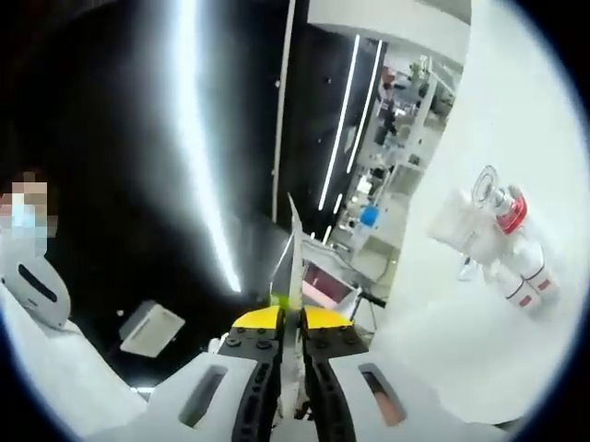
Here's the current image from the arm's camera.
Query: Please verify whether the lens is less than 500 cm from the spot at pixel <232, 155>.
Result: yes
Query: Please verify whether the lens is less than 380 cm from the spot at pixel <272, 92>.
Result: yes
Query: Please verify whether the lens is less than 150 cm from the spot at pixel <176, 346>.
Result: no
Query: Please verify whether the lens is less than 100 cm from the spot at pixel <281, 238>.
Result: yes
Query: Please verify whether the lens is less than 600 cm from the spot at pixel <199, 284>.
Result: yes
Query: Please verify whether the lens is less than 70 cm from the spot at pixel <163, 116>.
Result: no
